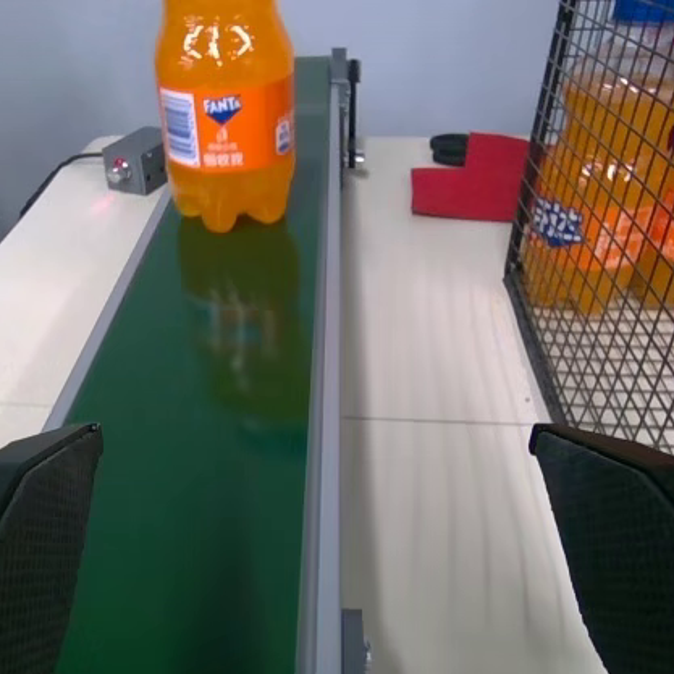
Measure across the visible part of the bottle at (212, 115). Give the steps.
Real size ~ 6.2 cm
Edges: (161, 116), (292, 114)
Size in pixels = sqrt((292 - 161)**2 + (116 - 114)**2) = 131 px
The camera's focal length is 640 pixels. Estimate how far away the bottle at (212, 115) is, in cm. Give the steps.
Distance from the camera = focal length * real size / size in pixels = 640 * 6.2 / 131 = 30.3 cm
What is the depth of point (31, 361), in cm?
37.2
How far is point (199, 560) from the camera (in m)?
0.164
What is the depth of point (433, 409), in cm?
31.5
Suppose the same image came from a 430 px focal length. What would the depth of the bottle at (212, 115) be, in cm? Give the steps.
Distance from the camera = focal length * real size / size in pixels = 430 * 6.2 / 131 = 20.4 cm
